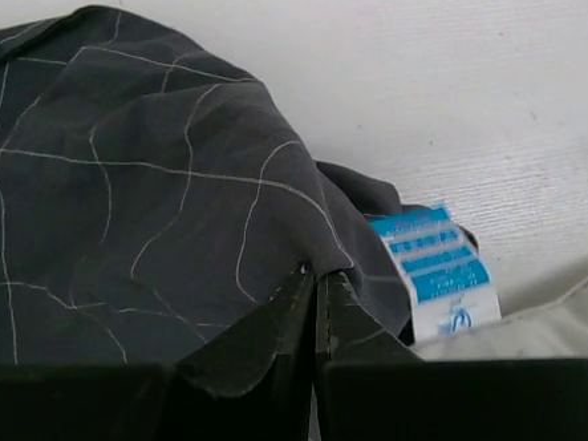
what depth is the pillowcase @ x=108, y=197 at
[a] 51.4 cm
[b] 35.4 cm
b
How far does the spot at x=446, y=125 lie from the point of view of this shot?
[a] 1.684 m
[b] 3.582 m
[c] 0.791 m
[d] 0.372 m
d
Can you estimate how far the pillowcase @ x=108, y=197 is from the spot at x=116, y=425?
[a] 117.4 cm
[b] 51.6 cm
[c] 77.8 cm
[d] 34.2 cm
d
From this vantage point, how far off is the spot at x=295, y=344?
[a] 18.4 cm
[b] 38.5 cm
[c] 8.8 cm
c
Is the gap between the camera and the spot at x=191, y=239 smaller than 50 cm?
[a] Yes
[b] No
a
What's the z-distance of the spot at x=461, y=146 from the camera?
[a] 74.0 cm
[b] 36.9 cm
b
